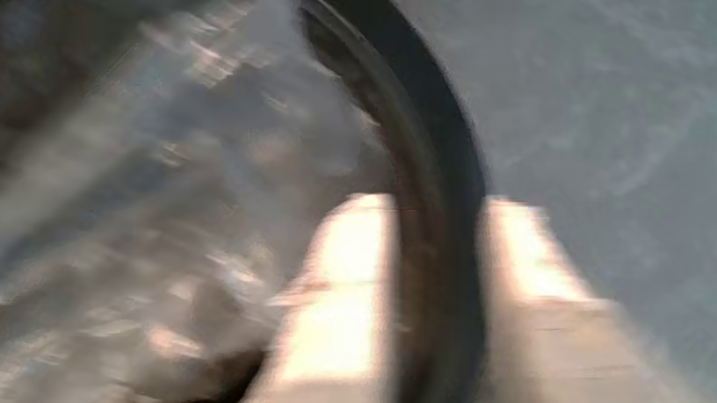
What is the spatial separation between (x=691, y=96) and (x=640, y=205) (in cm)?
11.9

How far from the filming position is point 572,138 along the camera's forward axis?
0.515m

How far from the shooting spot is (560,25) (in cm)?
52.5

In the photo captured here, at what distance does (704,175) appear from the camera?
52.2 centimetres

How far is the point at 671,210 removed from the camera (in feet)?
1.690

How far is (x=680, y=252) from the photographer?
20.14 inches

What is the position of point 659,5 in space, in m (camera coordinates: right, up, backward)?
(0.285, 0.185, -0.535)

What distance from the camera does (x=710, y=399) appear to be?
0.499 m

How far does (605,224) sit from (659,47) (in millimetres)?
177

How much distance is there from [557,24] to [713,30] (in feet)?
0.521

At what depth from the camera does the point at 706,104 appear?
1.736 ft

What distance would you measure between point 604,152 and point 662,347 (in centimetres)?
18.9

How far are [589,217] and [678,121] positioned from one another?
129mm

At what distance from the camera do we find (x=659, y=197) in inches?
20.29

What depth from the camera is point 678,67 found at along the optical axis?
53.1 cm

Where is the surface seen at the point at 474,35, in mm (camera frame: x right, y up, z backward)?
(104, 148, -517)

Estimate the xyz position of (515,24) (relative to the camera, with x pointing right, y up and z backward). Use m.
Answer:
(0.143, 0.160, -0.522)
